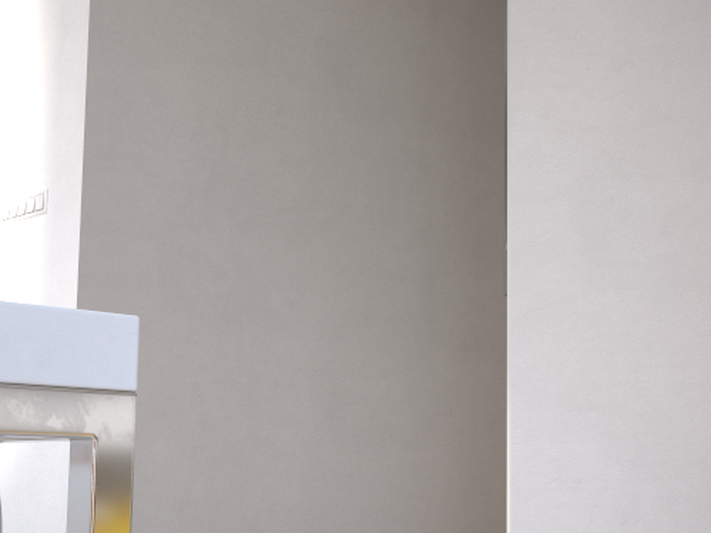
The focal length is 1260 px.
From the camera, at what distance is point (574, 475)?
335 cm

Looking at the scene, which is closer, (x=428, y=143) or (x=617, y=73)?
(x=617, y=73)

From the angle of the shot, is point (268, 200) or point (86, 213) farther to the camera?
point (268, 200)

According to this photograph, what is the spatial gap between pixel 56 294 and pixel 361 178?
4.34 ft

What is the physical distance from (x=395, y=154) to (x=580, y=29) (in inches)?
60.3

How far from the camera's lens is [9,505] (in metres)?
4.14

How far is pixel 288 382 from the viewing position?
4.50 meters

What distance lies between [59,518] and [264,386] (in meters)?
0.87

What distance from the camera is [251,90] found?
4.54 meters

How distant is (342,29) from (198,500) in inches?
74.1

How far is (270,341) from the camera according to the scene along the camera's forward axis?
176 inches

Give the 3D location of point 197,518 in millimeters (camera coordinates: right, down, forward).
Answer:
(-525, 835, 4174)

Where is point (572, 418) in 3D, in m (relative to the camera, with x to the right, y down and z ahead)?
(0.58, 0.41, 3.38)

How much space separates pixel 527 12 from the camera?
3573 mm

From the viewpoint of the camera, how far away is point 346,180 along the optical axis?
4.80 metres

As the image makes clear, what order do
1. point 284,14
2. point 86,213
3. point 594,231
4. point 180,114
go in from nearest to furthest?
point 594,231 < point 86,213 < point 180,114 < point 284,14

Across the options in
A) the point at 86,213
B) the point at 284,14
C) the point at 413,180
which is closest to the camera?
the point at 86,213

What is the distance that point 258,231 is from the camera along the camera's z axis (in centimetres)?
449

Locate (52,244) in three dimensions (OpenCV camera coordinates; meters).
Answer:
(-0.98, -0.07, 4.13)

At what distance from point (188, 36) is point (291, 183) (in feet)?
2.08

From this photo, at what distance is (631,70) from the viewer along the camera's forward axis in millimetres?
3530

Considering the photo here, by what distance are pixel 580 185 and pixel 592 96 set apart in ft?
0.84
